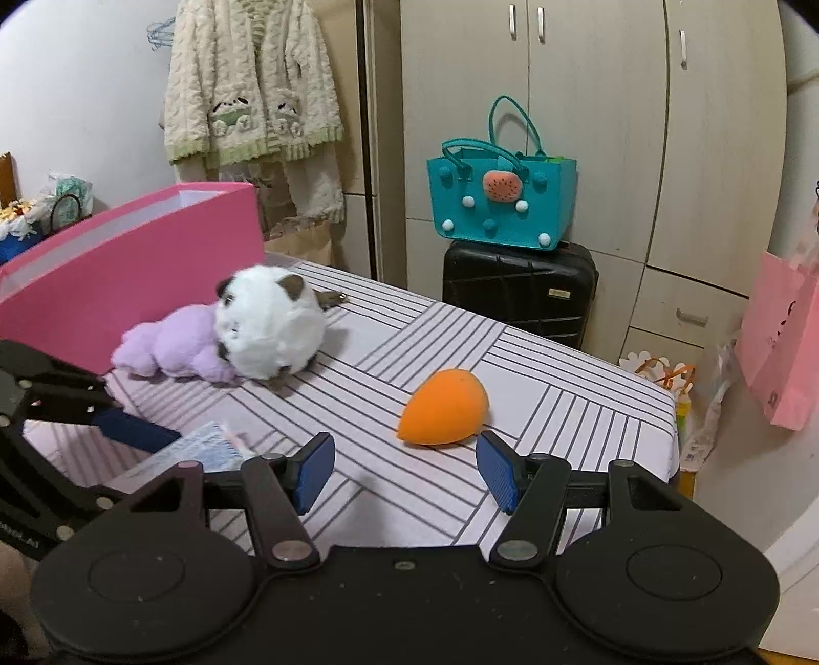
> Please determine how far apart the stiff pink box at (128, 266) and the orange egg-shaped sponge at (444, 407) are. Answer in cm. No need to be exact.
Roughly 28 cm
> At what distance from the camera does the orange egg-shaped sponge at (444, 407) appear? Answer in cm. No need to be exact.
Roughly 20 cm
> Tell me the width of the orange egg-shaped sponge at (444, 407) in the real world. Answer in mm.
Roughly 47 mm
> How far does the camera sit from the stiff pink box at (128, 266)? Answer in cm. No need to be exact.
Roughly 26 cm
